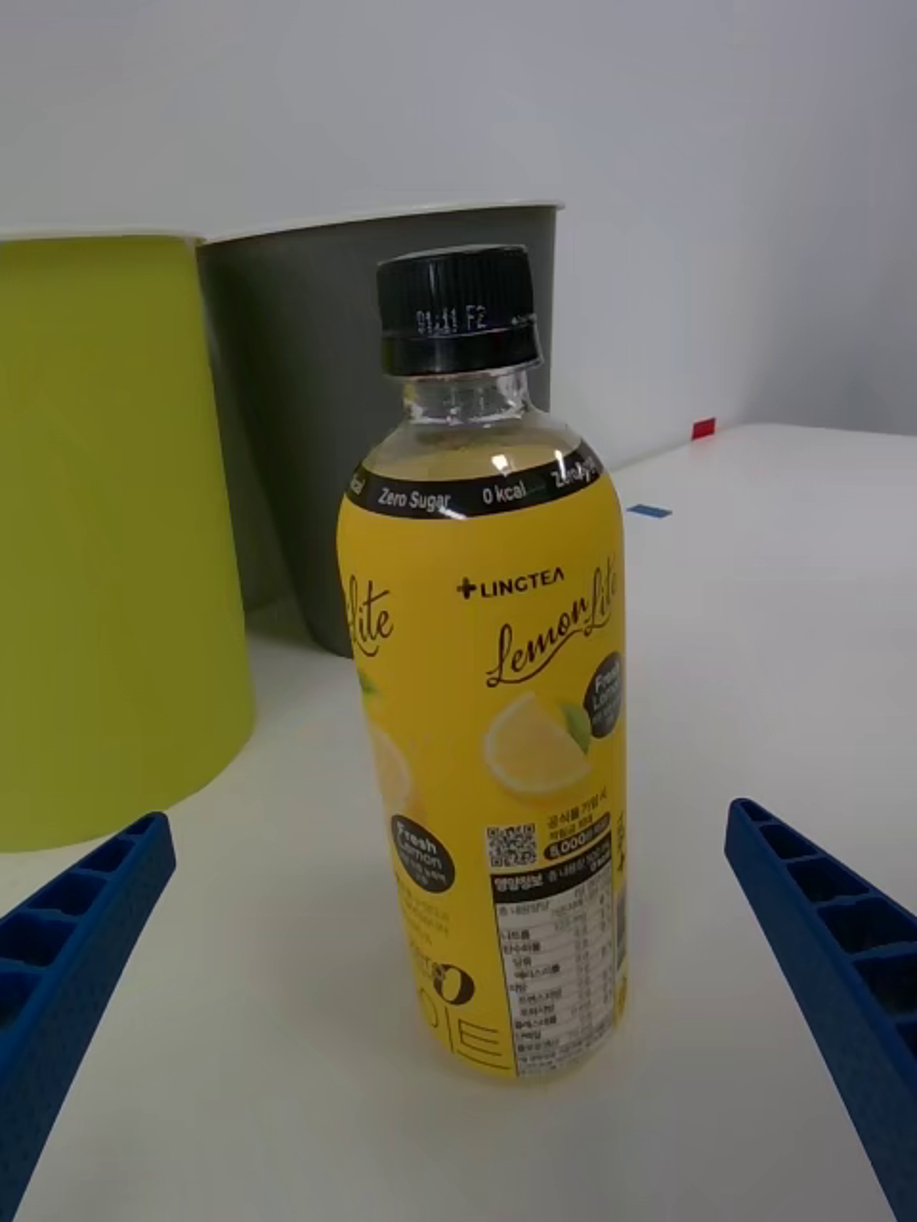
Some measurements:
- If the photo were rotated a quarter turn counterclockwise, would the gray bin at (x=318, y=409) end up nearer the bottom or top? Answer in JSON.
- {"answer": "bottom"}
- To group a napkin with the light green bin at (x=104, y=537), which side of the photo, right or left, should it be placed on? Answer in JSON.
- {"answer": "left"}
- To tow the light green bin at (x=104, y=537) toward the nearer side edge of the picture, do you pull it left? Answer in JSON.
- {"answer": "yes"}
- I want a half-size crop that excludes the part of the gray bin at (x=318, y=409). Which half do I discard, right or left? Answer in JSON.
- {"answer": "left"}
